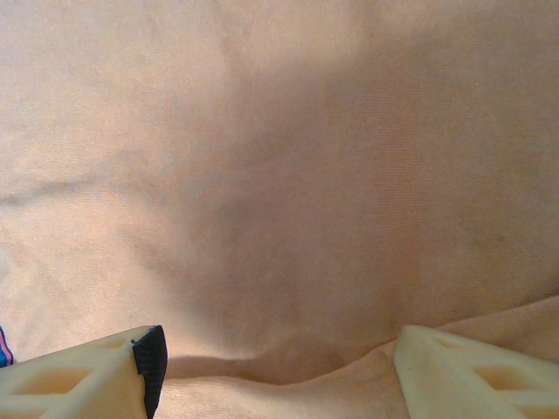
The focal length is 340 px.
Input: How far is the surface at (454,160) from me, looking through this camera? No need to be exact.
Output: Roughly 86 mm.
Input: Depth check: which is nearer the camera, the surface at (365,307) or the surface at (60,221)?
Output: The surface at (365,307).
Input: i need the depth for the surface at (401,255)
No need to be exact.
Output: Roughly 92 mm.
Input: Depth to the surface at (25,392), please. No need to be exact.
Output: Roughly 63 mm.
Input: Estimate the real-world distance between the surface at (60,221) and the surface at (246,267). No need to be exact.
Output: Roughly 82 mm.
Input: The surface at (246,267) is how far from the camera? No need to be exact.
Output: Roughly 108 mm.
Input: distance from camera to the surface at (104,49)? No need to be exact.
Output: Roughly 121 mm.
